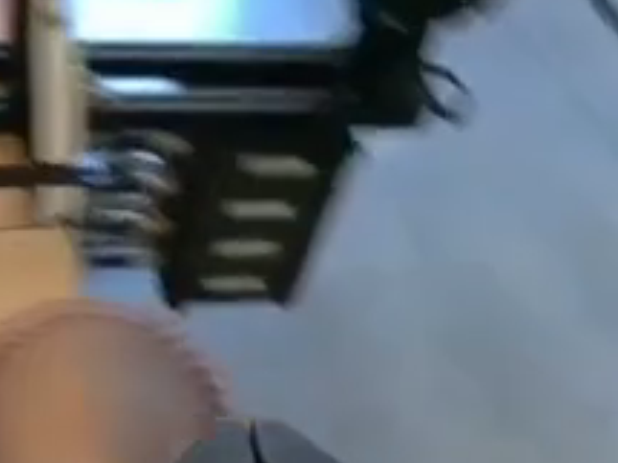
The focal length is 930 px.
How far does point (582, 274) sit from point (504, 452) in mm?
484

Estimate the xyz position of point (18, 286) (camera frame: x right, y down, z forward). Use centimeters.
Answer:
(-10.8, 2.0, 33.4)

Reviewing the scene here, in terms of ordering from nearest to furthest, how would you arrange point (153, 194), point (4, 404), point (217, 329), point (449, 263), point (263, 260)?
1. point (4, 404)
2. point (153, 194)
3. point (263, 260)
4. point (217, 329)
5. point (449, 263)

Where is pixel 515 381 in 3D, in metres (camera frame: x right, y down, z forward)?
(0.337, 0.253, 1.614)

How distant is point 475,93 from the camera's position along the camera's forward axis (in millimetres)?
2212

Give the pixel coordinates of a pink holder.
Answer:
(64, 441)

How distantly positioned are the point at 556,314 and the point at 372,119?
1.164 m

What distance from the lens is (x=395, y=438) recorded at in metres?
1.462

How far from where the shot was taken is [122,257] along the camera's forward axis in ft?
2.359

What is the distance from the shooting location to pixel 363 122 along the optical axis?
2.246ft

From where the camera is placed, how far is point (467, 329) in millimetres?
1670

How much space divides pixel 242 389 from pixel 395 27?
2.985 ft

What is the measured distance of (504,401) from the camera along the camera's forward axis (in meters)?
1.575

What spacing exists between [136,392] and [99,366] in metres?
0.012

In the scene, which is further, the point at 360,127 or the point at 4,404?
the point at 360,127

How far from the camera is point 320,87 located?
27.14 inches

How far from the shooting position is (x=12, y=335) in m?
0.222

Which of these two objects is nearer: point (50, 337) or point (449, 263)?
point (50, 337)
